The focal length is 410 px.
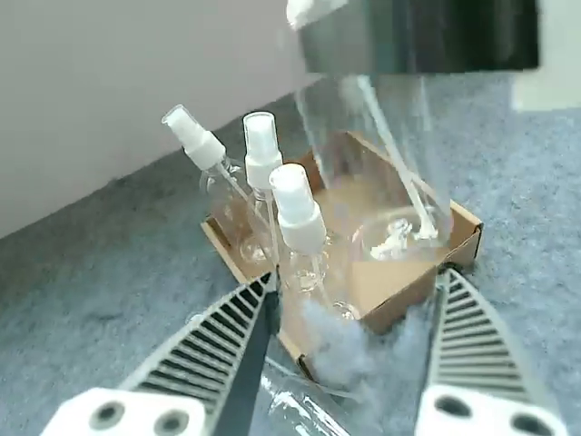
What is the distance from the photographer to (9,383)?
33.0 cm

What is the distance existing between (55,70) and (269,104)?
230mm

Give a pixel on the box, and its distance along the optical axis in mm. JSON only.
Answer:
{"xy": [457, 231], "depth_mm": 291}

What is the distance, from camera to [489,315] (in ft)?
0.325

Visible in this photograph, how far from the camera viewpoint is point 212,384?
3.44 inches

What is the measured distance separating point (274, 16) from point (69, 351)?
15.21 inches

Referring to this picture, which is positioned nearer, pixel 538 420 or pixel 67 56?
pixel 538 420

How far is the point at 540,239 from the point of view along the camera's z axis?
0.980 feet

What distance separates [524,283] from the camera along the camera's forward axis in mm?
280

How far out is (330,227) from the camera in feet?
1.161

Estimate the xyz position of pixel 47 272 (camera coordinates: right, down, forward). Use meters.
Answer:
(-0.240, 0.053, 0.409)

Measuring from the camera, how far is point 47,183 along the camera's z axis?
1.494 ft

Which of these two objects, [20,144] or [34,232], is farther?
[34,232]

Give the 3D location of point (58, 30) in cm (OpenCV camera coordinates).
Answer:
(-21.3, -17.2, 37.7)

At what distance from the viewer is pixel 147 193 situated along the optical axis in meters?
0.453

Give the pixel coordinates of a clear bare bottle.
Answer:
(309, 403)

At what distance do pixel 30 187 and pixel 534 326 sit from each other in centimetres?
48.8

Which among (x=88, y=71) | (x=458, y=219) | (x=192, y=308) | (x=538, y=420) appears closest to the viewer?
(x=538, y=420)

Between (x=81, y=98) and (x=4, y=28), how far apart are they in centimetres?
8.6
